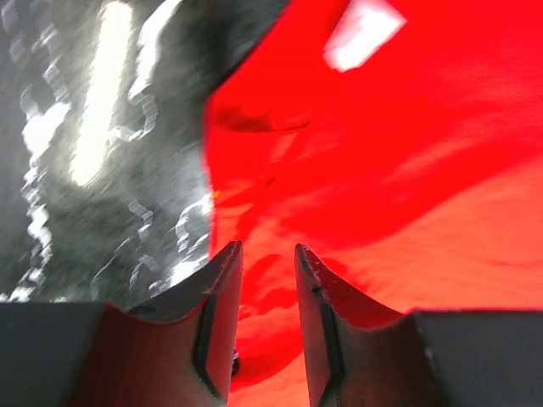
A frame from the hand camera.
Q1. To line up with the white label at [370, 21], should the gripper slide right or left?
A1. right

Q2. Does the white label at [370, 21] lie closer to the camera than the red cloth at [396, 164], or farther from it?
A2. closer

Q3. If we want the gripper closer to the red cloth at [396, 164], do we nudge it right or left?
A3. right

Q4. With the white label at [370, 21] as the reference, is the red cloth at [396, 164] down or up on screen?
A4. down

